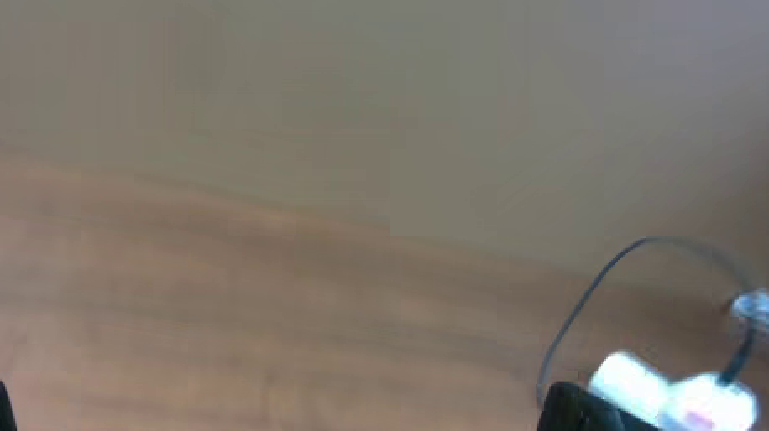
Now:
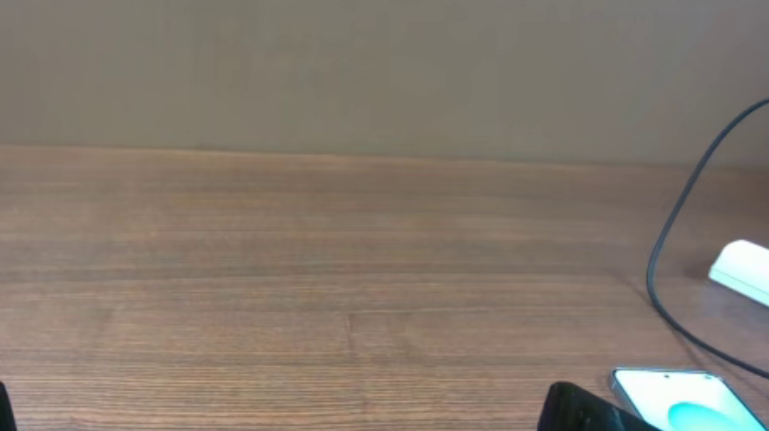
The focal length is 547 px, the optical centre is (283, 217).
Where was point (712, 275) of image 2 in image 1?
[593, 383]
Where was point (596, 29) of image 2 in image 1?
[523, 142]
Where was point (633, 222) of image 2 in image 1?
[532, 322]
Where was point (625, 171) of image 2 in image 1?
[531, 273]
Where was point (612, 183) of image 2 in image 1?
[518, 282]
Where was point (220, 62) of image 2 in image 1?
[179, 105]
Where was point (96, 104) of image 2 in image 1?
[45, 120]
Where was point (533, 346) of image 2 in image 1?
[431, 429]
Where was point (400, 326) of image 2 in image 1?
[312, 393]
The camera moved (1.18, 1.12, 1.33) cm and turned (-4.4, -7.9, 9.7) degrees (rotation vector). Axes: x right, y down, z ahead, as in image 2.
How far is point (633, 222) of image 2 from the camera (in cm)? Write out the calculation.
Match in image 1: (532, 322)
Lens distortion: small
Without the rotation = (532, 322) rotated by (4.4, 7.9, -9.7) degrees = (639, 233)
Shift in y = 233 - 222 = 11 px
Pixels from centre = 233 - 217 = 16 px
Depth = (focal length * move down - pixels from centre * move ahead) / shift = (547 * 1.12 - 16 * 1.33) / 11 = (612.64 - 21.28) / 11 = 591.36 / 11 = 53.8 cm
